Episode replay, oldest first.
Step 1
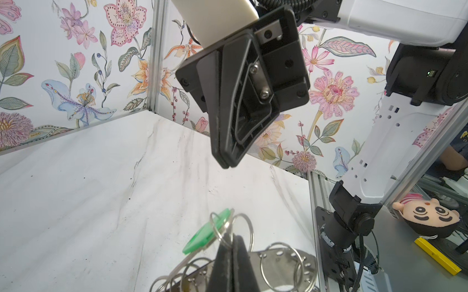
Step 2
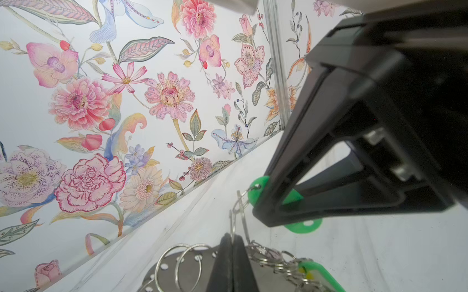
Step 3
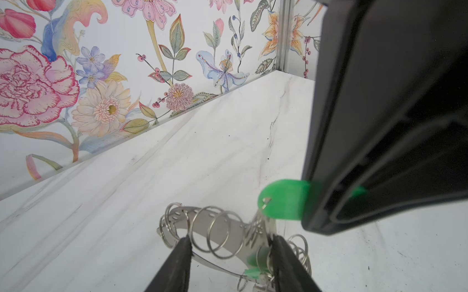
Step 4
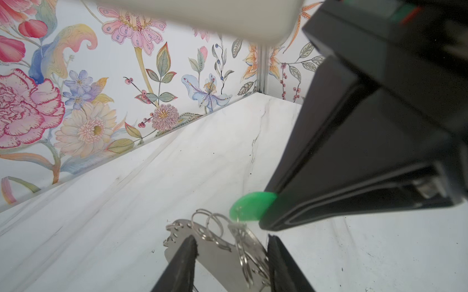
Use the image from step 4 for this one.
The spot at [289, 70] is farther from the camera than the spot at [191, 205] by 40 centimetres.
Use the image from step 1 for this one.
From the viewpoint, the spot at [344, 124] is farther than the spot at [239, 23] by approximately 52 centimetres.
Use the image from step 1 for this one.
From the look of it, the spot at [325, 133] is 69 centimetres from the camera.
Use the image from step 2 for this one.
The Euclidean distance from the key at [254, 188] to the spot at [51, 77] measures 54 centimetres.
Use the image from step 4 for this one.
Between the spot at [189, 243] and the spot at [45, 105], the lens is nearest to the spot at [189, 243].
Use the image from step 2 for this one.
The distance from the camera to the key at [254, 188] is 10 centimetres.
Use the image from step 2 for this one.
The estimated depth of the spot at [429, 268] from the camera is 29 centimetres.
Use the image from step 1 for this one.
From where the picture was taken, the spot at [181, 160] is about 57 centimetres away.
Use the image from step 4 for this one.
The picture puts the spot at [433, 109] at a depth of 4 centimetres.
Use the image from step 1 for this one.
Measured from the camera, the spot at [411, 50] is 29 centimetres away.
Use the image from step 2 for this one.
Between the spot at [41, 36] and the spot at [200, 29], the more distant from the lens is the spot at [200, 29].
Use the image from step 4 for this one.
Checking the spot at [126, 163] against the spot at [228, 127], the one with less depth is the spot at [126, 163].
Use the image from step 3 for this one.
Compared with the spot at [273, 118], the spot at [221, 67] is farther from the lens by 12 centimetres.
